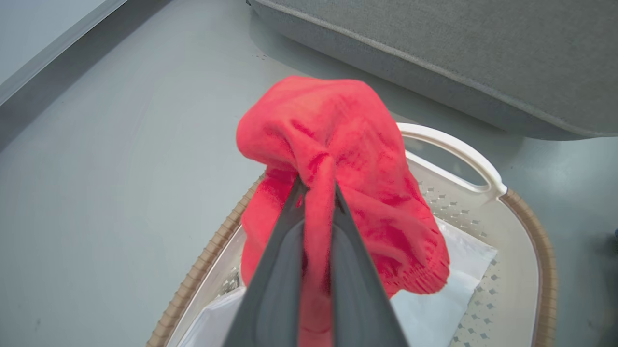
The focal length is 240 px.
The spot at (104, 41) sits 45.9cm from the camera.
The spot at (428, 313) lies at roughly 25.2cm from the camera.
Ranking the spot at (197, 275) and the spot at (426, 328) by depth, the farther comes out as the spot at (426, 328).
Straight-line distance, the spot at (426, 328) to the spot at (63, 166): 59.1cm.
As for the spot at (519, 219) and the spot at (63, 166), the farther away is the spot at (63, 166).
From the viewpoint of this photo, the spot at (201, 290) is 19.4cm away.
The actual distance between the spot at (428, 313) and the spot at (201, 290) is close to 23.7cm.
